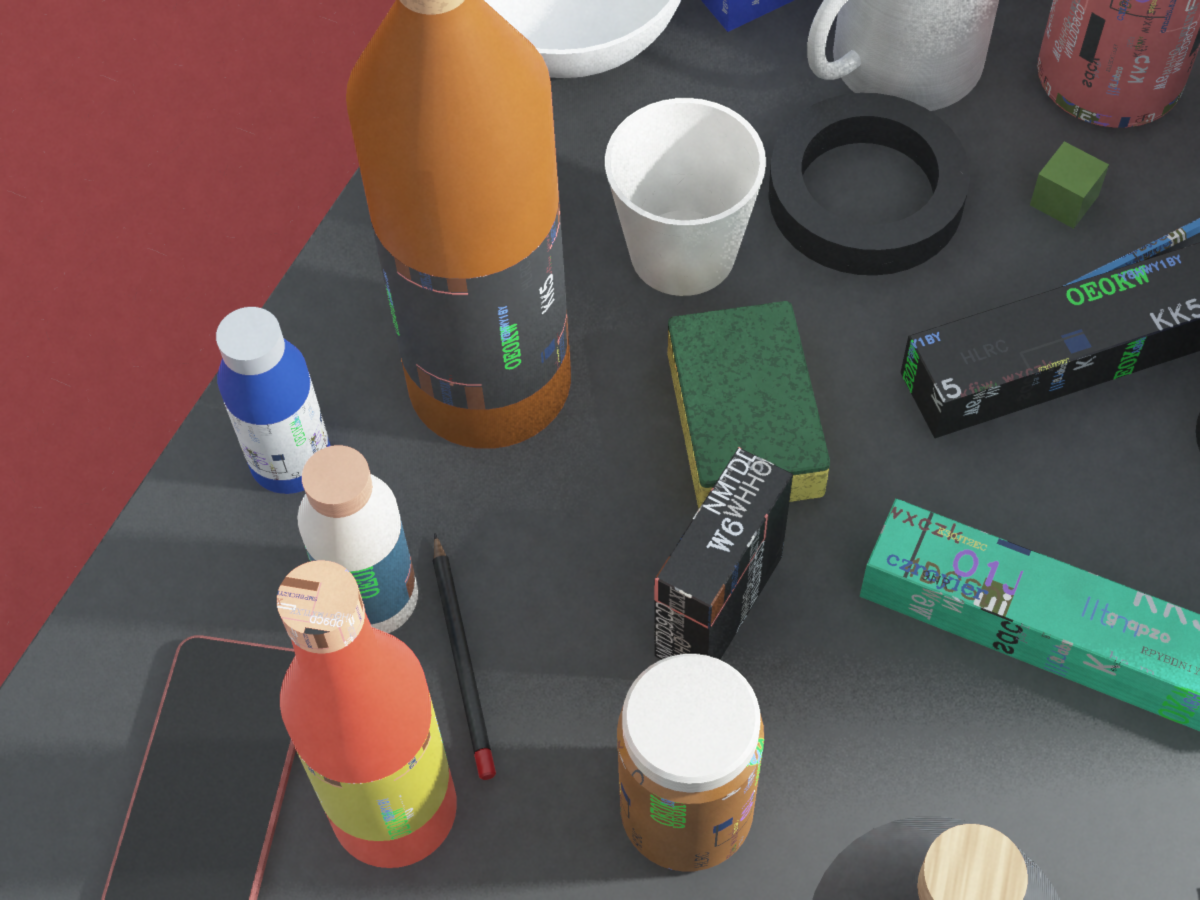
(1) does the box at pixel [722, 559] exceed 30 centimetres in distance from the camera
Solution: yes
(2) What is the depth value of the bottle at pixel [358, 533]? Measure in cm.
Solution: roughly 84.6 centimetres
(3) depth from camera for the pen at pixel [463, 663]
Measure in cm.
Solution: roughly 91.1 centimetres
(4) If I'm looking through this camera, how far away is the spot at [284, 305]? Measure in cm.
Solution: roughly 102.9 centimetres
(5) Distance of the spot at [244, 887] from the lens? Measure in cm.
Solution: roughly 85.9 centimetres
